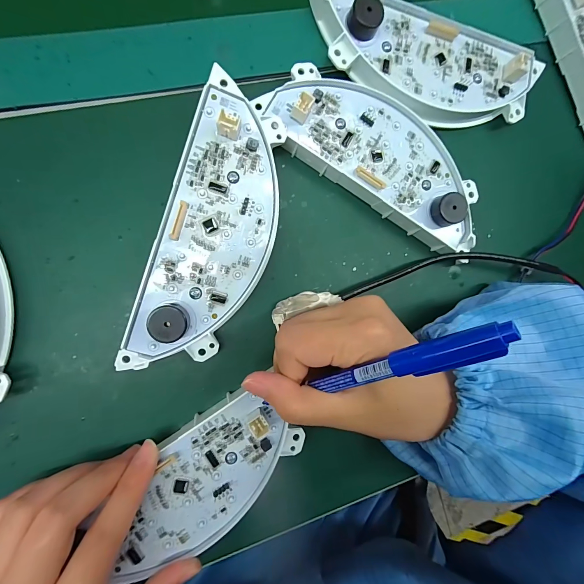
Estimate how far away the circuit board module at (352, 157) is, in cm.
21.4
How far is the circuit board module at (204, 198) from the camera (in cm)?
18.9
